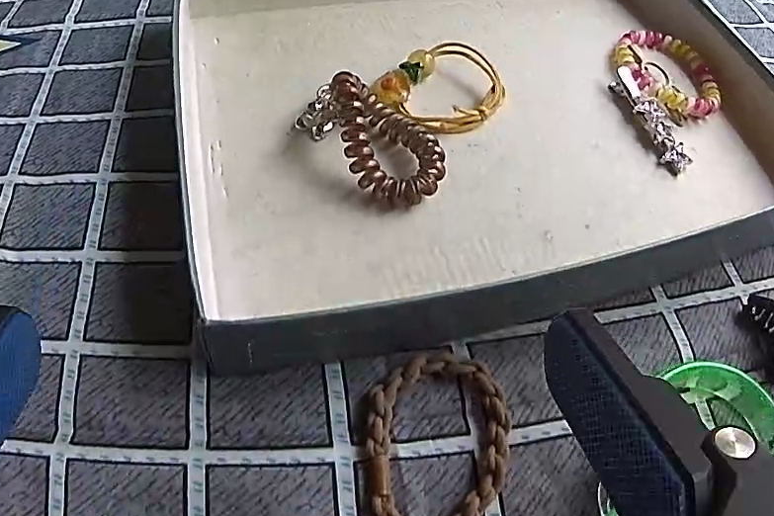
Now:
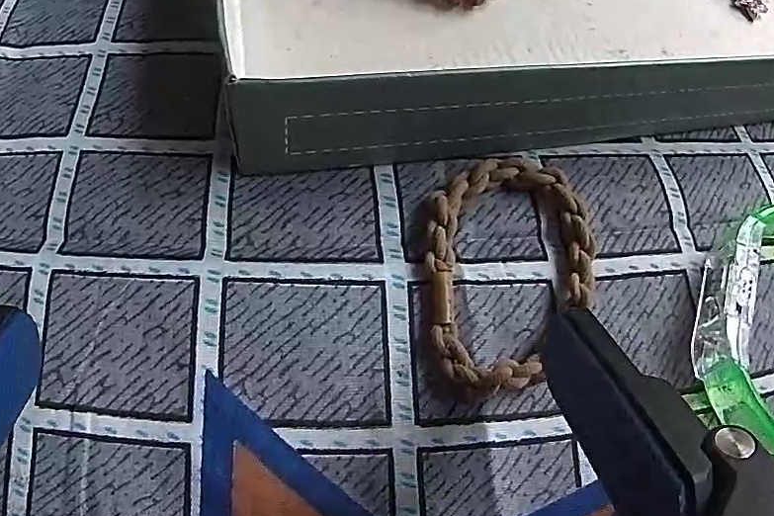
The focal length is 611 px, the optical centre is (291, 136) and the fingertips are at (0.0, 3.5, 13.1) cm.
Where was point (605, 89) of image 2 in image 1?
[524, 291]
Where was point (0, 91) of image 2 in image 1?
[4, 294]
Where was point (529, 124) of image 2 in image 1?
[456, 320]
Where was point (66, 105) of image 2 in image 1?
[63, 311]
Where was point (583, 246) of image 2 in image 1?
[500, 423]
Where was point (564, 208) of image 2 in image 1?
[484, 392]
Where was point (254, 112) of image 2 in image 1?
[223, 339]
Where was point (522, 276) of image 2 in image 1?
[448, 450]
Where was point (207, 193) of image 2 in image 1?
[188, 392]
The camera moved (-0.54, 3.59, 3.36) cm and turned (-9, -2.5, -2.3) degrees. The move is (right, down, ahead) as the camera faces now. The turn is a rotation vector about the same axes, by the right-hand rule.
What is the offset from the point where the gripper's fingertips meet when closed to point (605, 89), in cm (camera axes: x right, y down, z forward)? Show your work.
Same point in image 1: (524, 291)
Lens distortion: too large to triangulate
Depth ≈ 14.2 cm
Right of the camera ≈ 8.1 cm
Down from the camera ≈ -1.2 cm
From the fingertips = (right, down, depth) - fingertips = (8.1, -1.2, 14.2) - (0.0, 3.5, 13.1) = (8.1, -4.7, 1.1) cm
Between the fingers? no
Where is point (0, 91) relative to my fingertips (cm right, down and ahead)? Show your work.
Same point in image 1: (4, 294)
Lens distortion: too large to triangulate
Depth ≈ 18.1 cm
Right of the camera ≈ -9.4 cm
Down from the camera ≈ -1.5 cm
From the fingertips = (right, down, depth) - fingertips = (-9.4, -1.5, 18.1) - (0.0, 3.5, 13.1) = (-9.4, -5.0, 5.0) cm
Between the fingers? no
